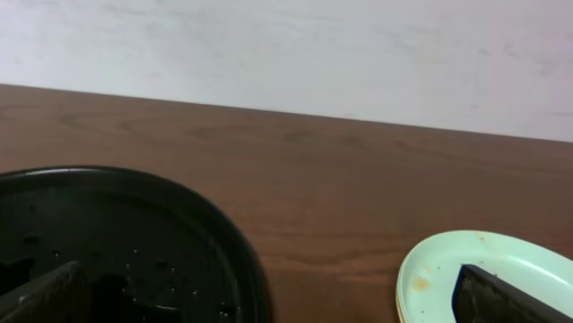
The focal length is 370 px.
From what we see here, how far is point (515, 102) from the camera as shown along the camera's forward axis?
0.602 metres

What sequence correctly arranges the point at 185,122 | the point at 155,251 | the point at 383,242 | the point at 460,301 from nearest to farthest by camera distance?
the point at 460,301 < the point at 155,251 < the point at 383,242 < the point at 185,122

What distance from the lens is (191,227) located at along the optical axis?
0.344m

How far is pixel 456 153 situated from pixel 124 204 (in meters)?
0.458

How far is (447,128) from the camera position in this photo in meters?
0.628

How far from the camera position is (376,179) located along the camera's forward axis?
1.534 ft

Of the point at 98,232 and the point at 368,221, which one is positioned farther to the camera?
the point at 368,221

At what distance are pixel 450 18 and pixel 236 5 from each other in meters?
0.308

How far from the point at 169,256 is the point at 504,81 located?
1.817ft

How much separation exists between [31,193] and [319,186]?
0.307 metres

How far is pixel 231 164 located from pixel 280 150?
0.079m

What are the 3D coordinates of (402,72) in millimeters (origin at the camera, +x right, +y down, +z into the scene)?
(179, -137, 581)

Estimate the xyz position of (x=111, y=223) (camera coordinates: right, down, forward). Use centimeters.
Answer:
(-16.6, 5.8, 34.0)

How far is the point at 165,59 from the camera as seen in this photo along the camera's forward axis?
568 mm

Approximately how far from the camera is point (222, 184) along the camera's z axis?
1.371 feet

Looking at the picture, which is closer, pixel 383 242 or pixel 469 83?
pixel 383 242

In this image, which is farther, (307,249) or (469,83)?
(469,83)

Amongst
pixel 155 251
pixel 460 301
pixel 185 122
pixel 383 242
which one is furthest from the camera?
pixel 185 122

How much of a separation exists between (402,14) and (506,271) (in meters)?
0.370

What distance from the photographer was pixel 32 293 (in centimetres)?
7.2

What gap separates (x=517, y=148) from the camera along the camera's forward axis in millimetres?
591

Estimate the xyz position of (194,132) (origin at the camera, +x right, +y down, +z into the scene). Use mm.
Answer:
(-131, -40, 519)

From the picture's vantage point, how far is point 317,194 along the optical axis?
425mm
